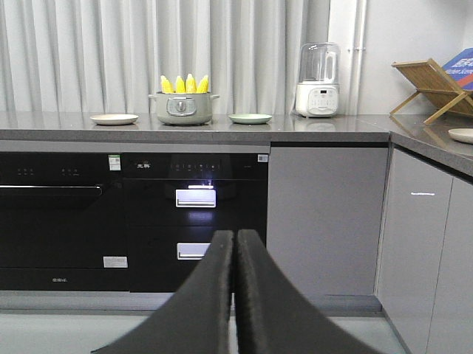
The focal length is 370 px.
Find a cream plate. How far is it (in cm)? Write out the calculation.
Position in the image: (104, 119)
Edges: (92, 119), (136, 119)
Span in pixels = 136 - 92 = 44 px
Real span ≈ 17.7 cm
Distance from the camera = focal length × real span / span in pixels = 370 × 17.7 / 44 = 148.8 cm
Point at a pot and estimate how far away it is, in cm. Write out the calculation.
Position in the image: (176, 108)
Edges: (183, 125), (184, 94)
Span in pixels = √((184 - 183)² + (125 - 94)²) = 31 px
Real span ≈ 12.6 cm
Distance from the camera = focal length × real span / span in pixels = 370 × 12.6 / 31 = 150.4 cm
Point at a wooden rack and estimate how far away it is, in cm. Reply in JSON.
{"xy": [431, 80], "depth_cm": 166.2}
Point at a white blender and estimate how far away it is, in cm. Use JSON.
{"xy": [318, 86], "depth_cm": 179.4}
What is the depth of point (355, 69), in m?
1.967
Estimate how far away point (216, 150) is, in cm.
144.7
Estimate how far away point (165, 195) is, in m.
1.495
